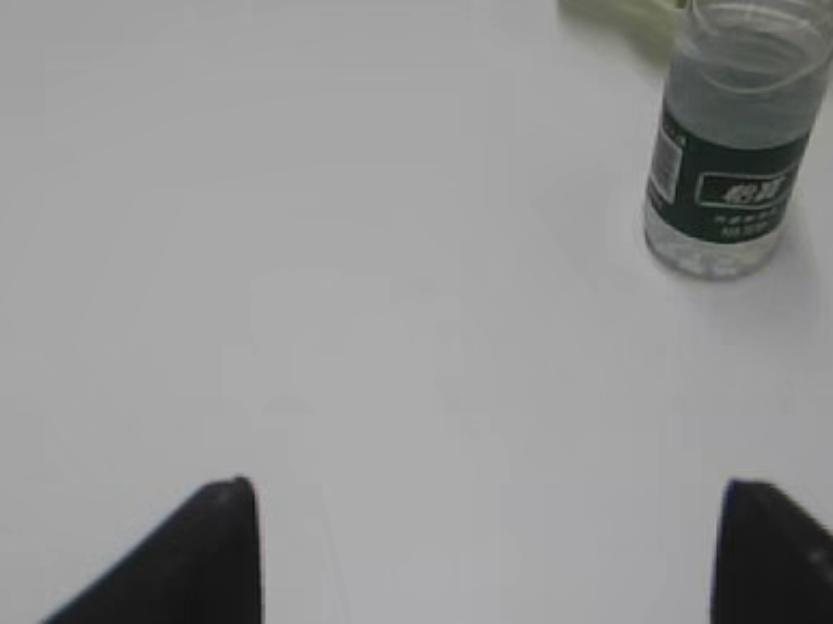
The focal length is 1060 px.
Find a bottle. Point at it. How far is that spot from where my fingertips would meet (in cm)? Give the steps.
Where the fingertips would meet: pixel (484, 585), depth ≈ 12.0 cm
Bottle: pixel (758, 29), depth ≈ 36.2 cm
Ahead = object depth − fingertip depth = 36.2 − 12.0 = 24.2 cm
Right of the fingertips ≈ 9.8 cm
Down from the fingertips ≈ -11.8 cm
Total distance = √(ahead² + right² + down²) = √(24.2² + 9.8² + (-11.8)²) = 28.7 cm
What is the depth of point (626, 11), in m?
0.554
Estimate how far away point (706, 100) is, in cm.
38.4
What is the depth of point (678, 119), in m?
0.399
